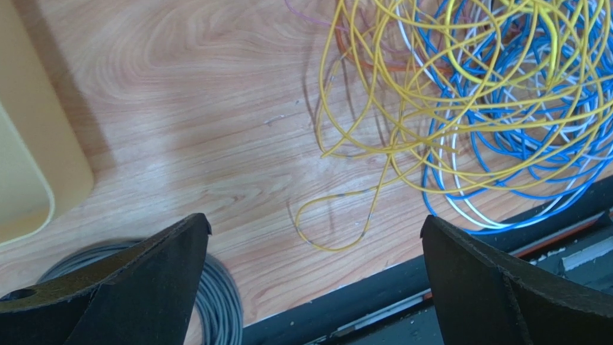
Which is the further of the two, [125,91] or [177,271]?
[125,91]

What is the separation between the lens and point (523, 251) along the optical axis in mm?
282

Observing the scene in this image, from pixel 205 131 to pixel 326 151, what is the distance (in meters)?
0.07

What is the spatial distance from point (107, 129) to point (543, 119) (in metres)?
0.28

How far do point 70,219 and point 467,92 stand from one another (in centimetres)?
25.0

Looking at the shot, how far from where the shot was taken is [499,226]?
27.1cm

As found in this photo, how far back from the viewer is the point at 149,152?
21.7 cm

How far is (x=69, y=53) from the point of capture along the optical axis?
202 millimetres

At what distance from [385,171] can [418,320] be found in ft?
0.36

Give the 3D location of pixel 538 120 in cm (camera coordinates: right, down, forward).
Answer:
(15.0, -3.3, 24.4)

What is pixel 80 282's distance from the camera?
8.2 centimetres

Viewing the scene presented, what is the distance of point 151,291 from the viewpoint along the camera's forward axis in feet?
0.33

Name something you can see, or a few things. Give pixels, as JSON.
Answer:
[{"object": "cables", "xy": [502, 86]}, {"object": "neat grey coiled ring", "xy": [216, 317]}]

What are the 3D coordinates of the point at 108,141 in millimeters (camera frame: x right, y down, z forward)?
(-107, -17, 212)

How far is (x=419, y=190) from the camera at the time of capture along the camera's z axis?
0.25 m

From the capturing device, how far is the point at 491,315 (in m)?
0.09

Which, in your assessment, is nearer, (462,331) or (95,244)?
(462,331)
